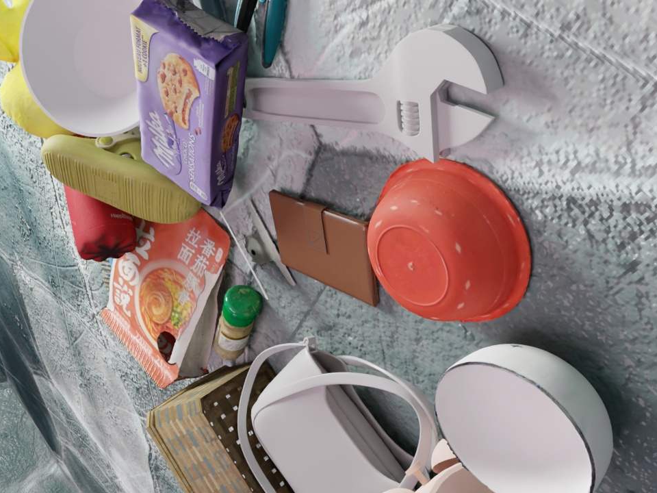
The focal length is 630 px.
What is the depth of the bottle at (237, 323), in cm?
73.2
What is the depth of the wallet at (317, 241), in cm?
56.9
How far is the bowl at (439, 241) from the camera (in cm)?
45.0
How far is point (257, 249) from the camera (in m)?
0.625
